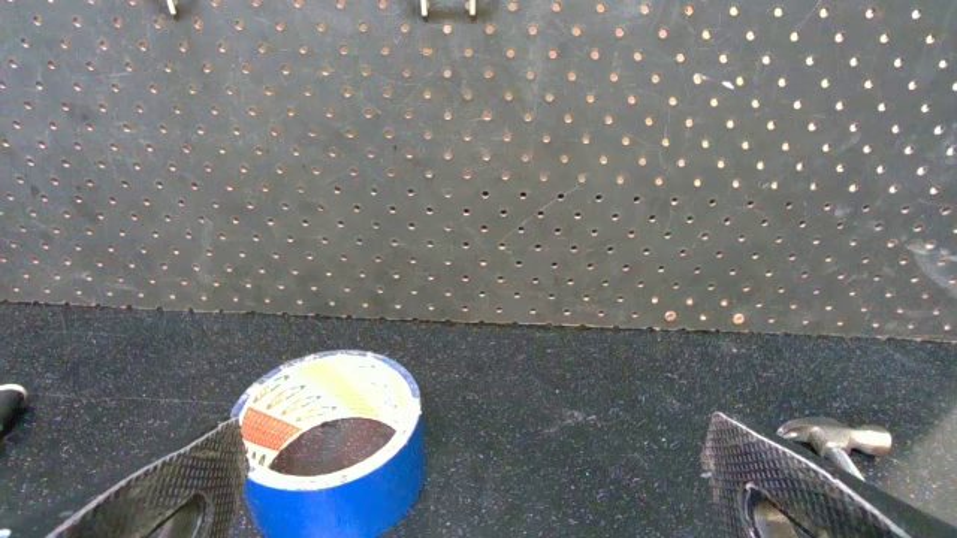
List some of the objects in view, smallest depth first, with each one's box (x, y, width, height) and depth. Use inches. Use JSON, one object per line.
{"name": "blue tape roll", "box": [232, 351, 193, 187], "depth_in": 8.7}
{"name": "silver hammer", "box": [778, 417, 115, 64], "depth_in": 10.9}

